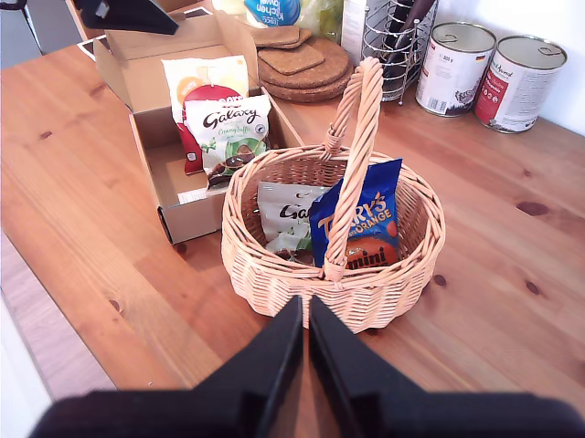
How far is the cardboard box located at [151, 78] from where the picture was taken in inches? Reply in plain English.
28 inches or so.
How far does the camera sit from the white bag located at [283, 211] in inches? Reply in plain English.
Maybe 18 inches.
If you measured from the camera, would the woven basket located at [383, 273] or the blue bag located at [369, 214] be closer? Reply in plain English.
It looks like the woven basket is nearer.
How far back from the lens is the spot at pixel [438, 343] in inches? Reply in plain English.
That's 17 inches.
